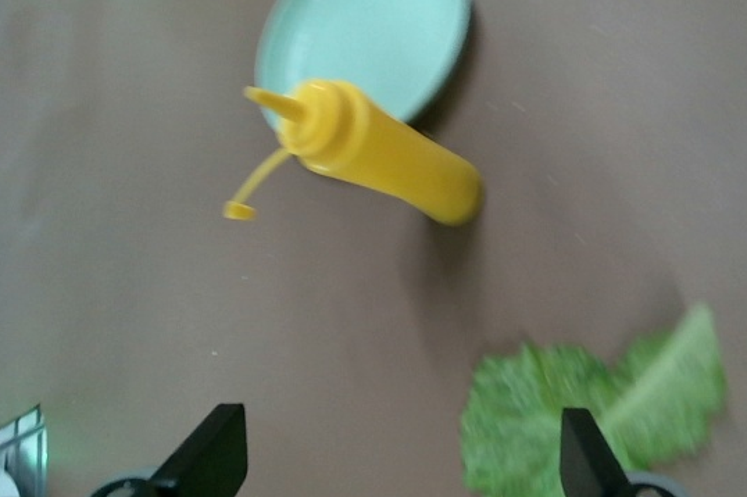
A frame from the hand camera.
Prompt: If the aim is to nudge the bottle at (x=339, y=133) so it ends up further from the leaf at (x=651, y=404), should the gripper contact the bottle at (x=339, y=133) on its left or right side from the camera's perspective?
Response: right

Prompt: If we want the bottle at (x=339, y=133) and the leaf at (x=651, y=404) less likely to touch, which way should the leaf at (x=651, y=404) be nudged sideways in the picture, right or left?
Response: right

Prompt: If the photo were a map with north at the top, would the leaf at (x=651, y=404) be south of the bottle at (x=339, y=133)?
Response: yes

